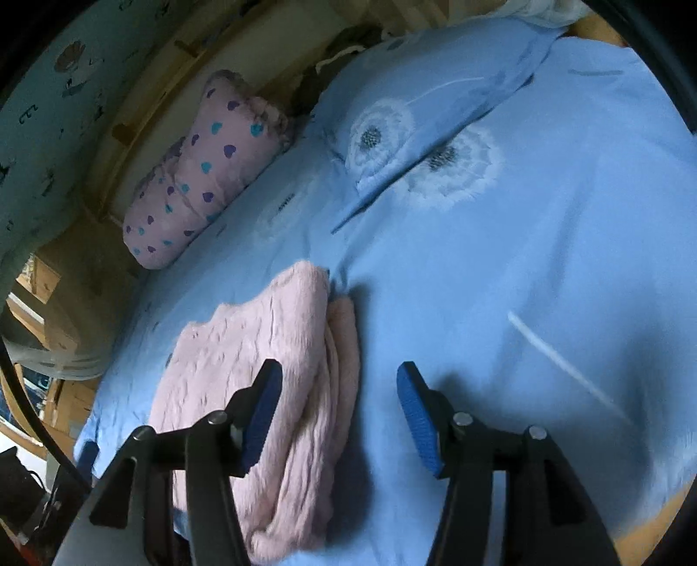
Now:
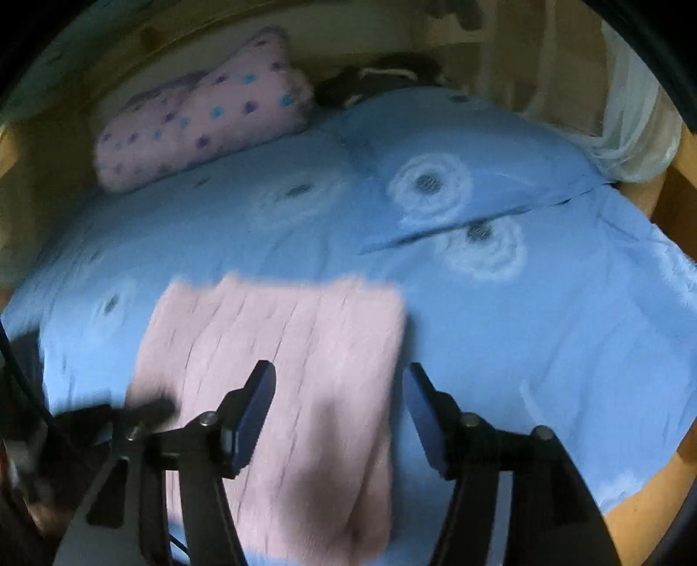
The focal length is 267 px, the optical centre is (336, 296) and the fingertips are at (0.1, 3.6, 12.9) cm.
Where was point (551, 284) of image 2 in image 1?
[540, 171]
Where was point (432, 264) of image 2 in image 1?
[396, 213]
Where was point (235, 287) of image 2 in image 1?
[222, 314]
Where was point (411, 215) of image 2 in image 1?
[364, 174]
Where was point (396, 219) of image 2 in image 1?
[355, 185]
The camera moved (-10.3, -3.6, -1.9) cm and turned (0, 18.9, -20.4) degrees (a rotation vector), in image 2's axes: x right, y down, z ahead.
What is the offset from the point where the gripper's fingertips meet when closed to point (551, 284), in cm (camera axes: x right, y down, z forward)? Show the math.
Same point in image 1: (540, 171)
Lens distortion: too large to triangulate
Depth by eye ≈ 22.5 cm
Right of the camera ≈ 23.9 cm
Down from the camera ≈ -1.4 cm
From the fingertips = (right, down, depth) - fingertips = (23.9, -1.4, 22.5) - (0.1, 3.6, 12.9) = (23.8, -5.0, 9.6) cm
Between the fingers? no
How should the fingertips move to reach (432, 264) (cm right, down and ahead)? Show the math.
Same point in image 1: (396, 213)
Lens distortion: small
Without the rotation = (396, 213) rotated by (0, -18.9, 20.4) degrees = (333, 226)
Disparity in x = 333 - 432 = -99 px
Pixels from centre = 333 - 336 = -3 px
Depth = (focal length × move right - pixels from centre × move ahead) / disparity = (267 × (-10.3) - (-3) × (-1.9)) / (-99) = (-2750.1 - 5.7) / (-99) = -2755.8 / (-99) = 27.8 cm
Right of the camera ≈ 10.5 cm
Down from the camera ≈ -3.6 cm
From the fingertips = (right, down, depth) - fingertips = (10.5, -3.6, 27.8) - (0.1, 3.6, 12.9) = (10.4, -7.2, 14.9) cm
Between the fingers? no
